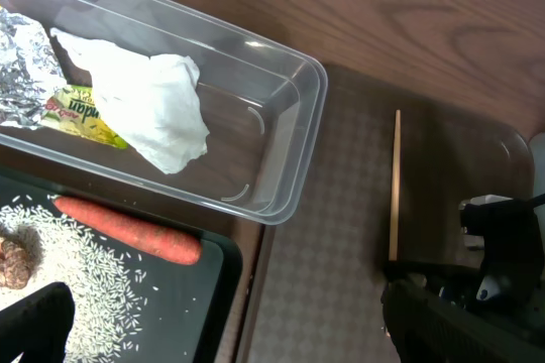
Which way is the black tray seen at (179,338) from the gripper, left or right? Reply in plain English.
For alignment with the black tray seen at (179,338), the direction of travel is left.
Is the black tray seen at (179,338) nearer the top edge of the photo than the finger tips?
No.
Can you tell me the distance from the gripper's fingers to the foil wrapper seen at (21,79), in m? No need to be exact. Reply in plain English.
The gap between the jaw tips and the foil wrapper seen at (21,79) is about 0.29 metres.
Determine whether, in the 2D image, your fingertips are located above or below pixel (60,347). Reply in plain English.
In the 2D image, the fingertips are above pixel (60,347).
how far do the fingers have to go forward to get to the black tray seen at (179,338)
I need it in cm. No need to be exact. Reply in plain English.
Looking down the gripper's axis, the fingertips are behind the black tray seen at (179,338) by 14 centimetres.
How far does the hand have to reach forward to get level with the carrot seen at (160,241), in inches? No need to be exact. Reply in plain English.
To be level with the carrot seen at (160,241), the gripper must still advance 6 inches.
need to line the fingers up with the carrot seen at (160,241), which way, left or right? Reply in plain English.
Aligning the TCP with the carrot seen at (160,241) requires a shift to the left.
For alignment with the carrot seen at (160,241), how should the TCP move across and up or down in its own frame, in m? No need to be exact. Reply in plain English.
The sideways and vertical offset from the gripper's axis to the carrot seen at (160,241) is 0.06 metres left and 0.10 metres down.
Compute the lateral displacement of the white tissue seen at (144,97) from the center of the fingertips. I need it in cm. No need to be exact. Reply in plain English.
Centering the tool tip on the white tissue seen at (144,97) calls for a sideways translation of 7 centimetres left.
